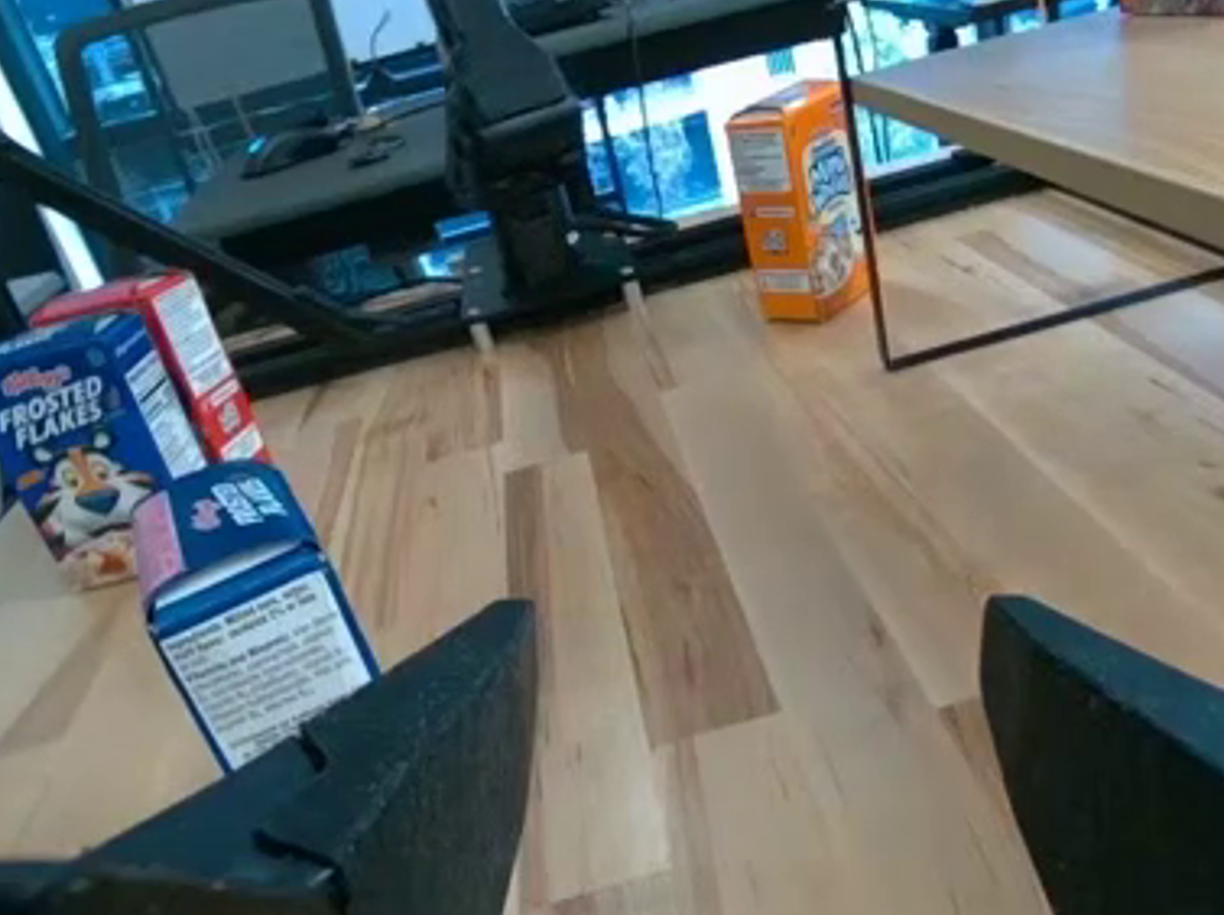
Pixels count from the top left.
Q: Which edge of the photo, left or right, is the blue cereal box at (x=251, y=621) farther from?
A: Right
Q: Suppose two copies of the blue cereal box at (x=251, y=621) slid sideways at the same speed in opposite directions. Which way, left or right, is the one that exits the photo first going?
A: Left
